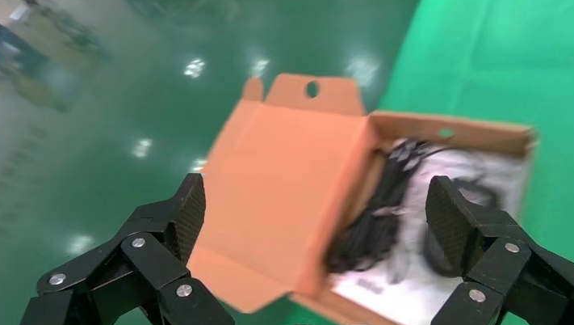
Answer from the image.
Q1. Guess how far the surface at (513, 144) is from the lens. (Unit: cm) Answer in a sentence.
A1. Along the camera's viewing axis, the surface at (513, 144) is 35.4 cm out.

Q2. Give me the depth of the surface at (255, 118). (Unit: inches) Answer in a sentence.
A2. The surface at (255, 118) has a depth from the camera of 21.6 in.

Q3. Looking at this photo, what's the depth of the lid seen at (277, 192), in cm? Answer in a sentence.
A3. In camera coordinates, the lid seen at (277, 192) has a depth of 45.4 cm.

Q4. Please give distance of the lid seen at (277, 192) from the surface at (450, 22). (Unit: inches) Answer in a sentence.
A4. The surface at (450, 22) lies at a distance from the lid seen at (277, 192) of about 13.8 in.

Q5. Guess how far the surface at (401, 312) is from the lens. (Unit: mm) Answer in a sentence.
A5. The z-distance from the camera to the surface at (401, 312) is 348 mm.

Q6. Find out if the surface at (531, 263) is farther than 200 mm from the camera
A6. no

